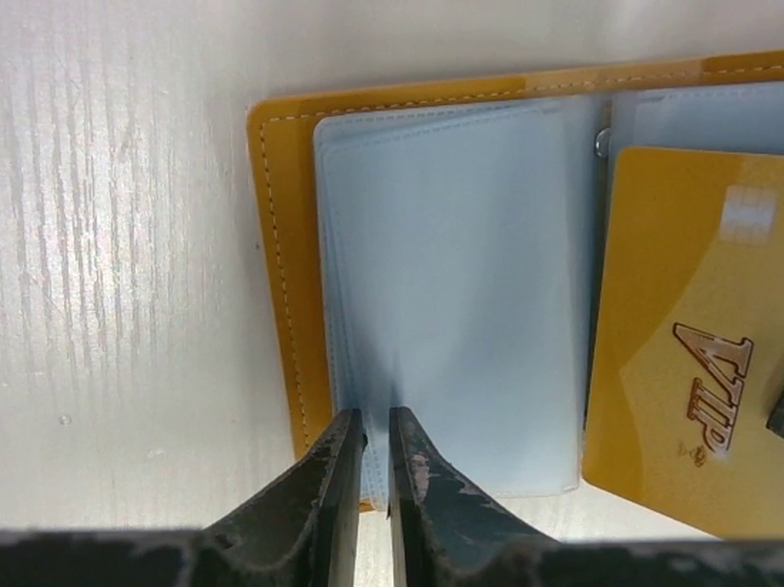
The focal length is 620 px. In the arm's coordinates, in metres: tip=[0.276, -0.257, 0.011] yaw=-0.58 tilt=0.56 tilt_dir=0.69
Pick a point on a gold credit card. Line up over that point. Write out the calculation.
Gold credit card: at (770, 252)
Going straight down, the gripper lands at: (367, 410)
Error right in the image ~ 0.067 m
Error up in the image ~ 0.045 m
Image right, in the arm's axes = (cos(yaw), sin(yaw)) = (cos(-0.58), sin(-0.58)) = (0.836, -0.548)
Image up, in the arm's axes = (-sin(yaw), cos(yaw)) = (0.548, 0.836)
Move = error right * image right + error up * image up = 0.067 * (0.836, -0.548) + 0.045 * (0.548, 0.836) = (0.081, 0.001) m
New position = tip + move = (0.276, -0.257) + (0.081, 0.001) = (0.357, -0.256) m
Length of the move = sqrt(0.081**2 + 0.001**2) = 0.081 m
Lined up to begin with (within 0.02 m)? 0.081 >= 0.02, so no
